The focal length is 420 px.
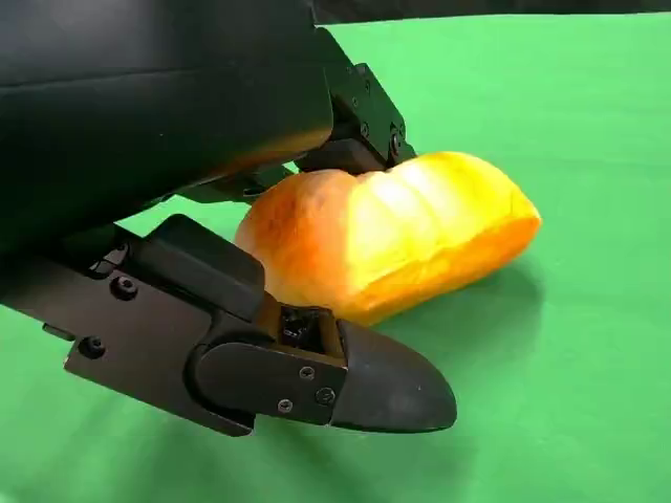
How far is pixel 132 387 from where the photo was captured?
0.08 m

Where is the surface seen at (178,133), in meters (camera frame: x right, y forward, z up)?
(-0.025, 0.063, 0.019)

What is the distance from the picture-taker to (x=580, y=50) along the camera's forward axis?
0.33 m

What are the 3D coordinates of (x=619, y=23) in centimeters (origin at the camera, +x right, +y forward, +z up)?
(24.0, 35.2, 19.9)

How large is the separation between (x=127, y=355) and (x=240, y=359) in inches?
0.81

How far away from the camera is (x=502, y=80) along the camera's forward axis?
0.31m

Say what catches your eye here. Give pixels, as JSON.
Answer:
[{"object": "bread", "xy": [388, 236]}]

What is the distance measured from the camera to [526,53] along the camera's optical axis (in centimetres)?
34.0

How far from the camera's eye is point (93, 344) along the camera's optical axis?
7.6 cm

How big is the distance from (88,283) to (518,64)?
0.35 m

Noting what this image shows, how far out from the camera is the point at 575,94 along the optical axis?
0.27 m

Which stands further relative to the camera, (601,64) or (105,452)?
(601,64)

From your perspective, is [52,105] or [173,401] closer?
[52,105]

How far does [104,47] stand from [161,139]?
0.01m

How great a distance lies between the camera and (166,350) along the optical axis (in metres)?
0.08

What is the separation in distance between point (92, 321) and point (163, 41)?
49 millimetres

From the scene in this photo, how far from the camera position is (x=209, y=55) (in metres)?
0.07

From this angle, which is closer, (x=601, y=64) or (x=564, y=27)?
(x=601, y=64)
